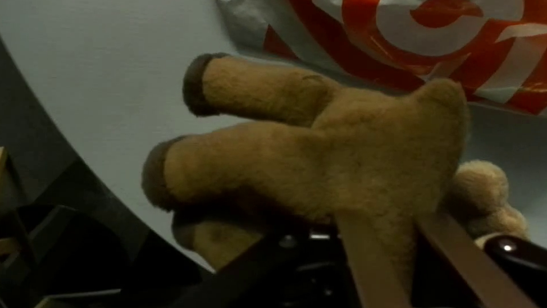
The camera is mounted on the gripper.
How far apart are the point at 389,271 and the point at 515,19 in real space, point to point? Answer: 227mm.
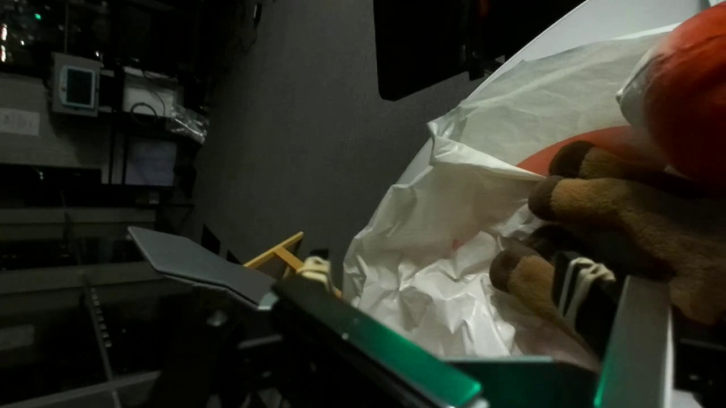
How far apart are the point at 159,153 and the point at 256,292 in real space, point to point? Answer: 2972mm.
